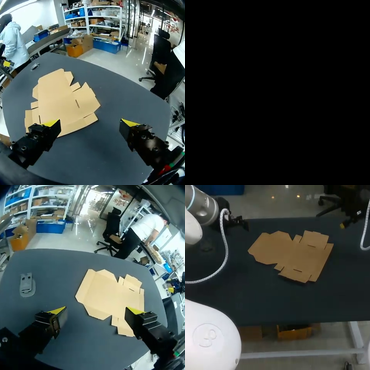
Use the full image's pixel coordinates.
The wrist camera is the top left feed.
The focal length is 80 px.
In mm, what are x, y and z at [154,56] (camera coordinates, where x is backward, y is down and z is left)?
(-924, -569, -993)

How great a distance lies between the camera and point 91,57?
1.904m

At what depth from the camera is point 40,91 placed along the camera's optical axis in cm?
39.1

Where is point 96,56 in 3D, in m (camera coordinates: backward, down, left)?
(-1.909, -0.909, -0.114)

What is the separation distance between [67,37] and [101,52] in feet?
4.898

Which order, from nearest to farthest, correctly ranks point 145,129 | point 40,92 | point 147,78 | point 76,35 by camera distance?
1. point 145,129
2. point 40,92
3. point 147,78
4. point 76,35

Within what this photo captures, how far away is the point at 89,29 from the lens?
7.373 ft

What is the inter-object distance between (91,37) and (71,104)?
228.2 centimetres

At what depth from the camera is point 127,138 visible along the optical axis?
0.256 feet

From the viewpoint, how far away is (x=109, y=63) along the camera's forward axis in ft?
5.614

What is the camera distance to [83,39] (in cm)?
178.7

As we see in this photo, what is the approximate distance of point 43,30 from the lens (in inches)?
54.12

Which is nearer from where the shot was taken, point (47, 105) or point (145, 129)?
point (145, 129)

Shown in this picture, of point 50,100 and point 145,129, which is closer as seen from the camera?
point 145,129

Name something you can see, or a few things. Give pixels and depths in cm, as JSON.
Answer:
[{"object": "cardboard box", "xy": [61, 102], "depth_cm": 34.6}]

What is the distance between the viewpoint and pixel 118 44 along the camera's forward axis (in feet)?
5.982

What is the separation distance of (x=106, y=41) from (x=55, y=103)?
2262 millimetres

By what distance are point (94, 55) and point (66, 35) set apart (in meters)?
1.083
